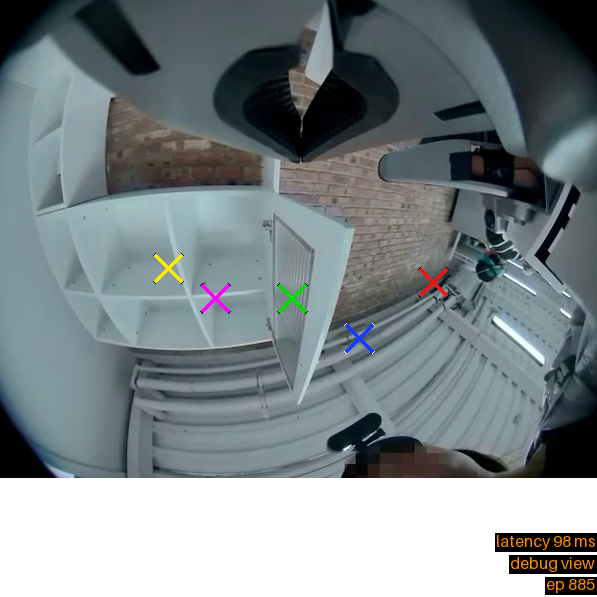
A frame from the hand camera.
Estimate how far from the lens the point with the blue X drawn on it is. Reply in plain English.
Roughly 48.7 inches.
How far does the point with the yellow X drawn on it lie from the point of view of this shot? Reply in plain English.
Somewhere near 20.4 inches.
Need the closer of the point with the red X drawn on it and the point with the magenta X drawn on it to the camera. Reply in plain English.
The point with the magenta X drawn on it is closer.
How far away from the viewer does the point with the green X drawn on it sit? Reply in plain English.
Close to 11.4 inches.
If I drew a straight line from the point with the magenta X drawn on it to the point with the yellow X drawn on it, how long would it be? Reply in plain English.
Estimated: 11.3 inches.
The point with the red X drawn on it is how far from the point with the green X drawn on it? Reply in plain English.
Around 111.7 inches.
